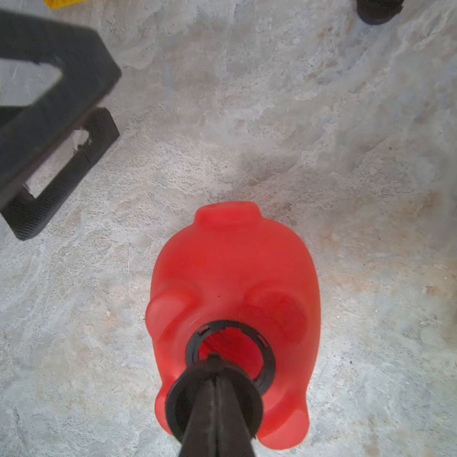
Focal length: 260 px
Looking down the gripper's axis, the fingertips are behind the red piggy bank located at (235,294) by 32 millimeters.
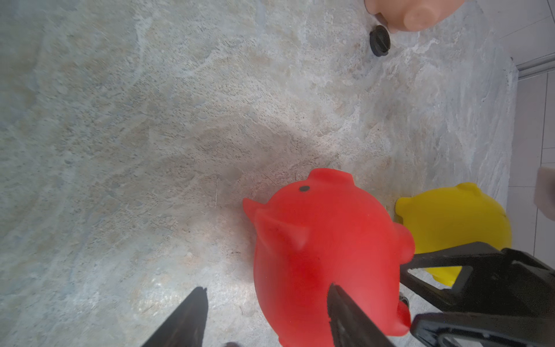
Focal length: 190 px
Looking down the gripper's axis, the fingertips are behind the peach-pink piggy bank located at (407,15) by 209 millimeters.
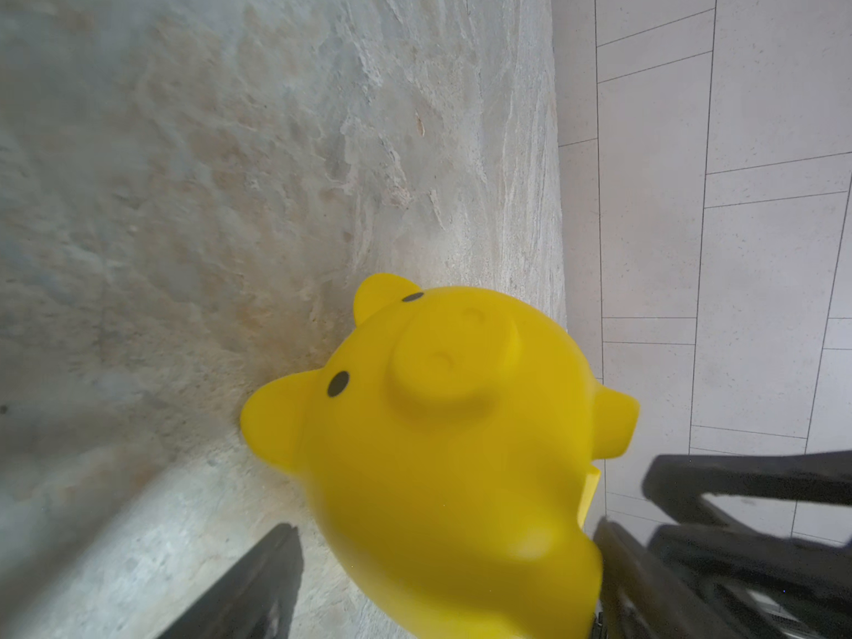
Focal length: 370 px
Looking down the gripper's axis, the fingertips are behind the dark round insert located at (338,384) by 24 millimeters.
